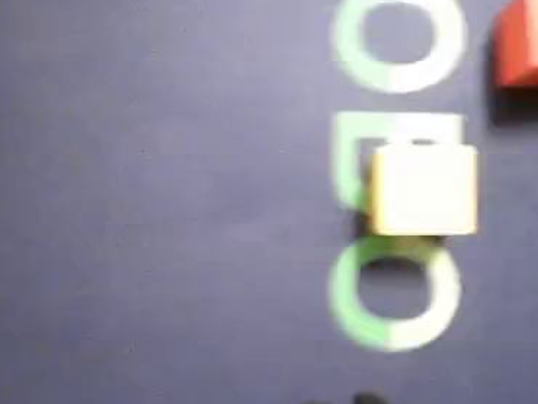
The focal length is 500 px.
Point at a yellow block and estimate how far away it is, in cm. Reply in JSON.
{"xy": [425, 185], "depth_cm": 14.8}
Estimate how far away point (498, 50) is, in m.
0.17
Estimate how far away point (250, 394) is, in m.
0.17
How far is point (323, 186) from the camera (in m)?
0.17
